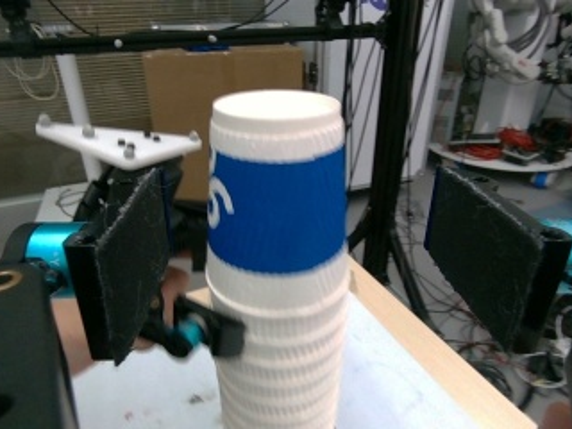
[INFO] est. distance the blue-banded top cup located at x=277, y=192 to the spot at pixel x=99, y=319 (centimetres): 10.5
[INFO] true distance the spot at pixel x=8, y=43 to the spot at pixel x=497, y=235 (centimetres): 113.5
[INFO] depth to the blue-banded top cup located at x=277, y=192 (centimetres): 17.1
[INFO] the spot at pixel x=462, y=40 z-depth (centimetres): 278.2
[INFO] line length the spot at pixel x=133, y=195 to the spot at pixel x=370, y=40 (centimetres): 141.2
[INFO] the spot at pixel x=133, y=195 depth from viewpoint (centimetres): 8.9
